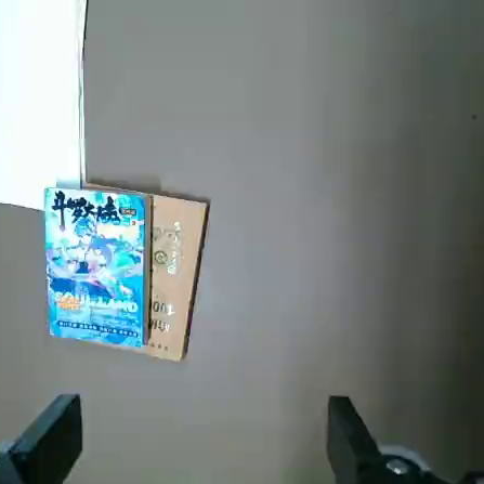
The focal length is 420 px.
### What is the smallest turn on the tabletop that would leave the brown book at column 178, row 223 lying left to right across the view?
84 deg

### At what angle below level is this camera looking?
79 deg

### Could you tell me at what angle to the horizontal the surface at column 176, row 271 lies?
6 deg

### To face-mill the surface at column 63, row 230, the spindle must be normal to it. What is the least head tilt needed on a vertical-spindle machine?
4 deg

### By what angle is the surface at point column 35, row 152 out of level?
1 deg

